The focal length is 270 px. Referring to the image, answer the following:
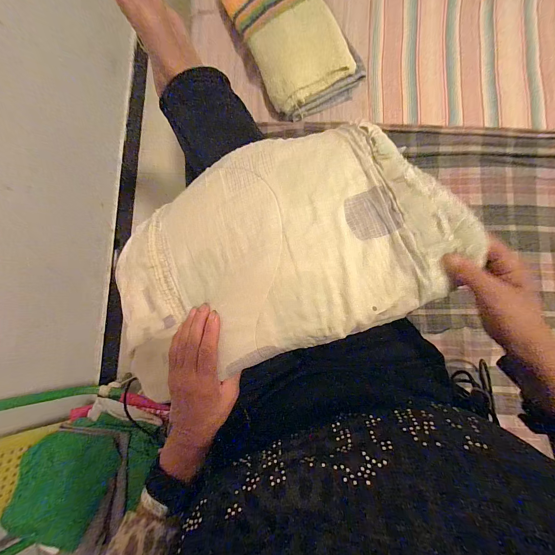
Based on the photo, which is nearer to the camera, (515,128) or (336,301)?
(336,301)

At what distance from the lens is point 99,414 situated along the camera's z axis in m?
0.655

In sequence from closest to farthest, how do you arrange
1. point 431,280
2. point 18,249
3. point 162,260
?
point 431,280
point 162,260
point 18,249

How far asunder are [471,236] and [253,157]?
0.869 feet

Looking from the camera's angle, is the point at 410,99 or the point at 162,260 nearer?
the point at 162,260

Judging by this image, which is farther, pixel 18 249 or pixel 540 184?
pixel 18 249

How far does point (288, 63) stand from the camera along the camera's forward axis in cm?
52.7

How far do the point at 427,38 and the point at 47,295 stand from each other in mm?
1093

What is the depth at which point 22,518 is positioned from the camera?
54.3 centimetres

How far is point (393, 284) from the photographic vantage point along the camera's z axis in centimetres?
27.2

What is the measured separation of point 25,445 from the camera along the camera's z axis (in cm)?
56.2

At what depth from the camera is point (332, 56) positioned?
51.3cm

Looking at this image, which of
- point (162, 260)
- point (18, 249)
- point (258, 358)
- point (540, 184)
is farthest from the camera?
point (18, 249)

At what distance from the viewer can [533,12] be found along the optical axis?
535mm

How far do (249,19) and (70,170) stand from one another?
657mm

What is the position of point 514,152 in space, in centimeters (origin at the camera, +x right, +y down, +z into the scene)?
(44.4, -23.4, 50.1)

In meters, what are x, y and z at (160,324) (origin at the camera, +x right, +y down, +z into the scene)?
(-0.155, 0.062, 0.355)

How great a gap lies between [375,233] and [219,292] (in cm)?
18.9

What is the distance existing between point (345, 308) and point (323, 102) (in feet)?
1.512

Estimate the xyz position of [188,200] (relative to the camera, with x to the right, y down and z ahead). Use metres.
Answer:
(-0.121, -0.105, 0.363)

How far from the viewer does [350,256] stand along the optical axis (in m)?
0.279

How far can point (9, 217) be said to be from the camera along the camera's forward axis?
638 mm

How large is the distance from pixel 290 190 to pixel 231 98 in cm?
28.6
